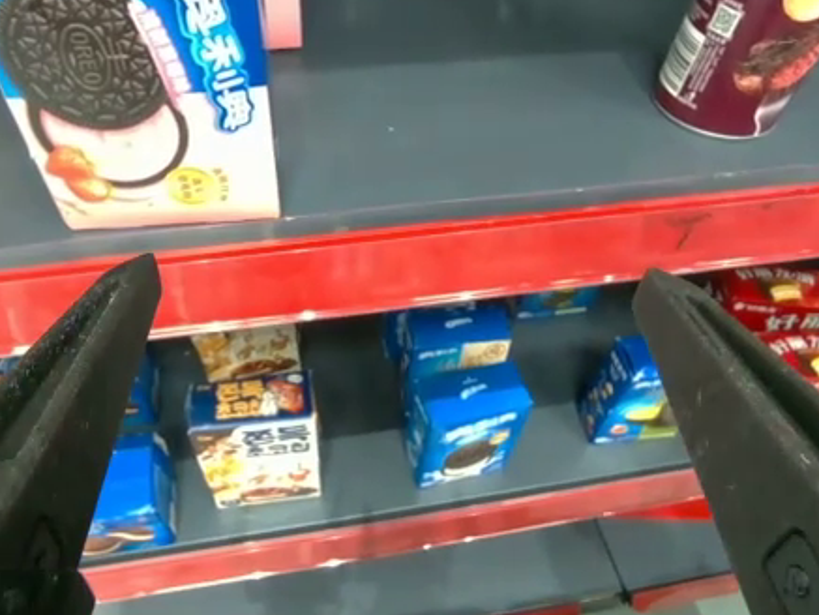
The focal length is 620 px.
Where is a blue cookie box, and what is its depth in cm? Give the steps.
Pixel: (124, 85)
Opposite edges: (6, 102), (266, 86)
Apparent size = sqrt((266 - 6)**2 + (102 - 86)**2) = 260 px
Actual size ~ 9.6 cm
Distance = focal length * actual size / apparent size = 620 * 9.6 / 260 = 22.9 cm
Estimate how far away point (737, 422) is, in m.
0.090
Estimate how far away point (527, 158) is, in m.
0.305
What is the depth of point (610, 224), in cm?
30.1
